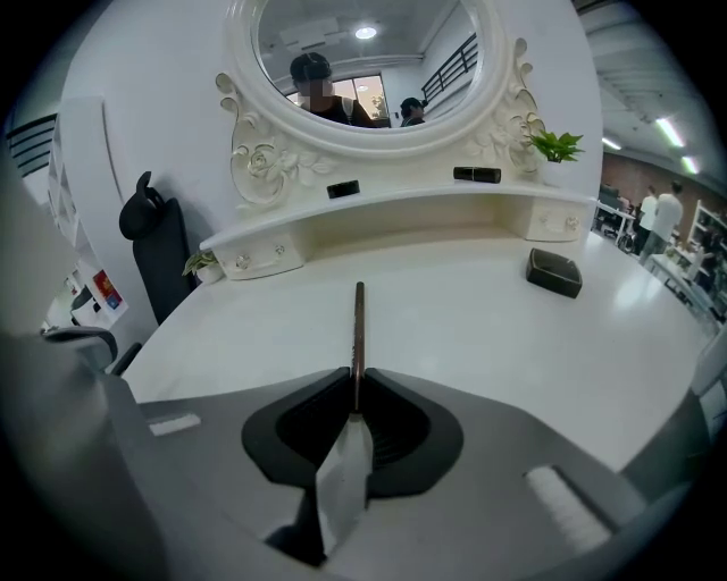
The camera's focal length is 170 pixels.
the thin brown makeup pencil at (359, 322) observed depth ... 14.6 centimeters
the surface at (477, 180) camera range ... 19.8 centimeters
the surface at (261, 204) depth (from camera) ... 30.8 centimeters
